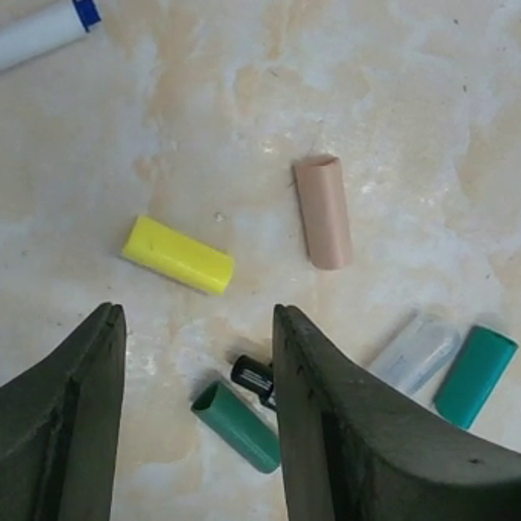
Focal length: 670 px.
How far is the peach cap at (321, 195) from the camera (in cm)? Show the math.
Real size ≈ 3.2 cm
Opposite edges: (314, 156), (335, 269)
Size in pixels = √((335 − 314)² + (269 − 156)²) = 115 px
Depth = focal length × real size ÷ size in pixels = 670 × 3.2 ÷ 115 = 18.6 cm
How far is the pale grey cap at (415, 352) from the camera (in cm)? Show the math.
Real size ≈ 1.6 cm
Opposite edges: (397, 333), (436, 373)
Size in pixels = √((436 − 397)² + (373 − 333)²) = 56 px
Depth = focal length × real size ÷ size in pixels = 670 × 1.6 ÷ 56 = 19.1 cm
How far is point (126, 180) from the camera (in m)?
0.187
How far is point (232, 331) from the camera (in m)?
0.200
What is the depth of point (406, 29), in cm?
18.3
